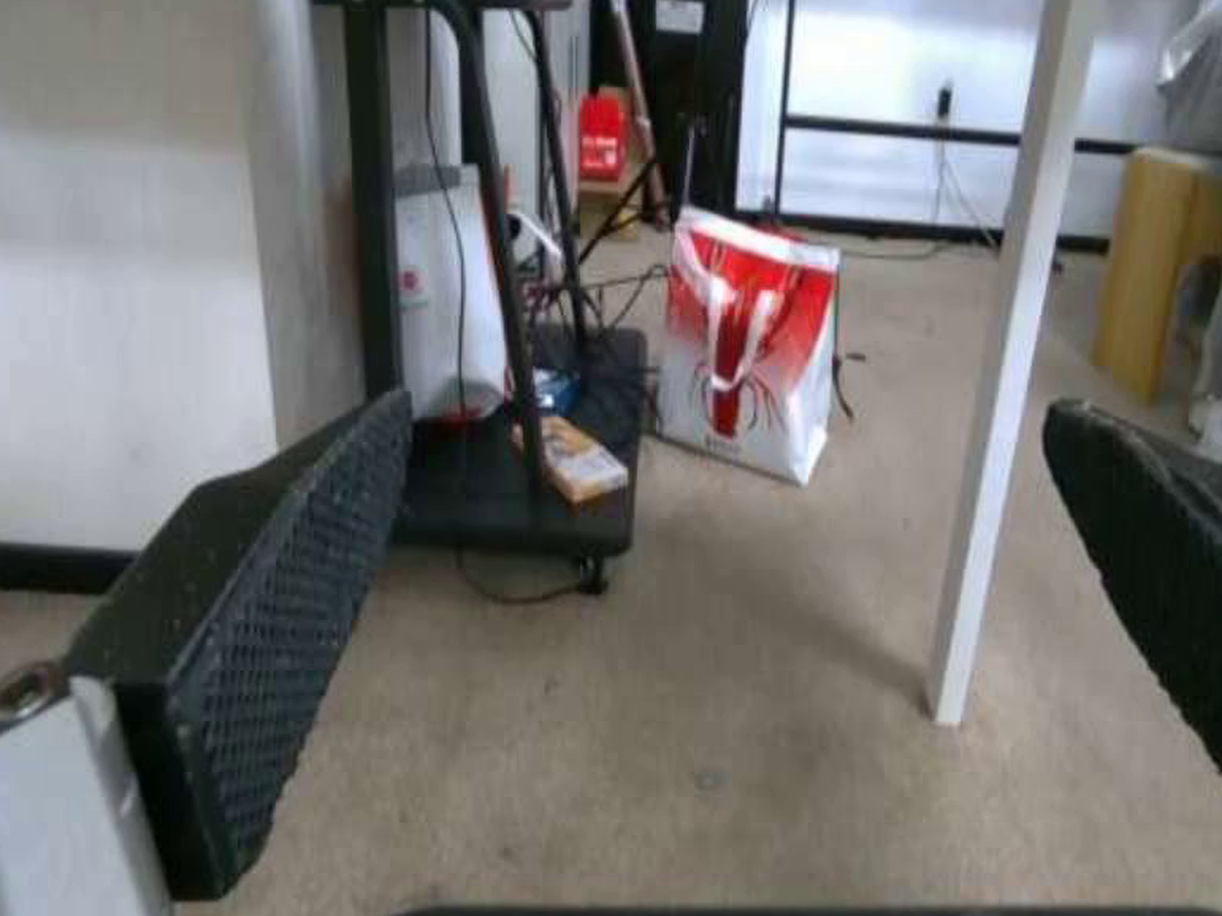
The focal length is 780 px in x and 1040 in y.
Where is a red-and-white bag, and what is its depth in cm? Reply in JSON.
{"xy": [748, 349], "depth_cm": 129.2}
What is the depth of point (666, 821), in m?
0.757
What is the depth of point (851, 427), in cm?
154.3
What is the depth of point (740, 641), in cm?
99.0
